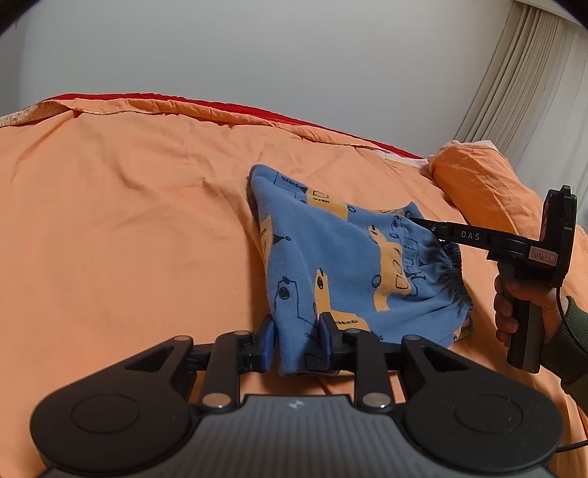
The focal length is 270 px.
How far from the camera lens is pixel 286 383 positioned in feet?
0.498

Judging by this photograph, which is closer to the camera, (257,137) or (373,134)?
(257,137)

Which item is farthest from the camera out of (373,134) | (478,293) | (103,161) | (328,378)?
(373,134)

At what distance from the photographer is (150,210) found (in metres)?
0.210

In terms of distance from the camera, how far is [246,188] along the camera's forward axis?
0.900 ft

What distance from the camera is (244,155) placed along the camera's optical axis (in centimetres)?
34.9

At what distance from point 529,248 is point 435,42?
6.544 ft

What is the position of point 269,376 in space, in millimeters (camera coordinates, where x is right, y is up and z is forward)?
(-18, -74, 152)

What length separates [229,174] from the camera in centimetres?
29.1

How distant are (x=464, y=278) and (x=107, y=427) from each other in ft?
1.307

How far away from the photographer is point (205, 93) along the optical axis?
115.6 cm

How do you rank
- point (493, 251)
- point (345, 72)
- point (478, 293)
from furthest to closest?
point (345, 72) > point (478, 293) > point (493, 251)

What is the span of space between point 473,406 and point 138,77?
58.80 inches

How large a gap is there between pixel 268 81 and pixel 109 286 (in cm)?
142.4

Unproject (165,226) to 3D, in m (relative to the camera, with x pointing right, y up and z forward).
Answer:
(-0.109, 0.022, 0.204)

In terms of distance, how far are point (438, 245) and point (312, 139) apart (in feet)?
1.178

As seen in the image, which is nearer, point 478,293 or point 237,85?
point 478,293

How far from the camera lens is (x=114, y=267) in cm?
16.1

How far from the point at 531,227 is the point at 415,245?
1.087ft

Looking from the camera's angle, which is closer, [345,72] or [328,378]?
[328,378]

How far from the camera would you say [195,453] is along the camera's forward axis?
0.133 ft

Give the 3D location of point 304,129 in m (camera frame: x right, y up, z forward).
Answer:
(0.010, 0.246, 0.503)

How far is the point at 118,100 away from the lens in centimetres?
36.0
